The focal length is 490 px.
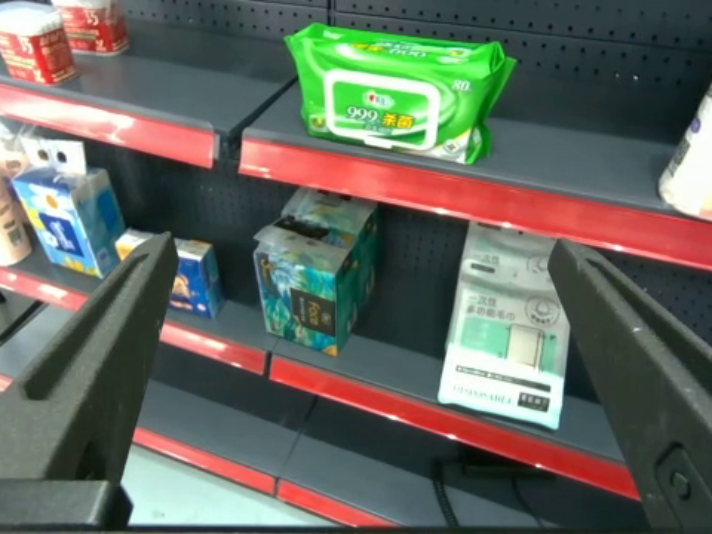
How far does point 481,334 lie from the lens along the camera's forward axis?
74.4 centimetres

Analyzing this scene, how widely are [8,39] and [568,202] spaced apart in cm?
65.1

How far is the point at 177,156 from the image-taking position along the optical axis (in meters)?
0.542

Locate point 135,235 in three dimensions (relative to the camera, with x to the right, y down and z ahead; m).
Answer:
(-0.354, -0.051, 0.767)

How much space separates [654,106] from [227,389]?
95.1cm

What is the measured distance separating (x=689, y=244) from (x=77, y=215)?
823 millimetres

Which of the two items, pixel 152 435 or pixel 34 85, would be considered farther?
pixel 152 435

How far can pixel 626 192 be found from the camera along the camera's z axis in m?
0.470

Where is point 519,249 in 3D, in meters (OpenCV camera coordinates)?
(0.265, -0.028, 0.808)

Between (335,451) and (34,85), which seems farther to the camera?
(335,451)

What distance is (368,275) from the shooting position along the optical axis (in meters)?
0.822

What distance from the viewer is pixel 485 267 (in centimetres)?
79.2

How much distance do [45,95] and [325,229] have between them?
395 millimetres

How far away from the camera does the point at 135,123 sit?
1.795ft

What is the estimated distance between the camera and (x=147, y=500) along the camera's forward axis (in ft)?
3.368

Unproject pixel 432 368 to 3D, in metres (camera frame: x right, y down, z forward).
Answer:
(0.121, 0.162, 0.784)

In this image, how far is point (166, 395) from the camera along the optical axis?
3.545 feet

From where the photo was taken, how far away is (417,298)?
0.884 meters

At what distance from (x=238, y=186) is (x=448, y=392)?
0.506 metres

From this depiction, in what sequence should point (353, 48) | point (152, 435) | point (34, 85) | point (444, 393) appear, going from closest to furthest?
point (353, 48) → point (34, 85) → point (444, 393) → point (152, 435)

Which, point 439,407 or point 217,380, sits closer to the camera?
point 439,407

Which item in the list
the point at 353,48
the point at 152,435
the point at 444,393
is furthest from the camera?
the point at 152,435

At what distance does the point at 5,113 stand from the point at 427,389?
0.691 meters
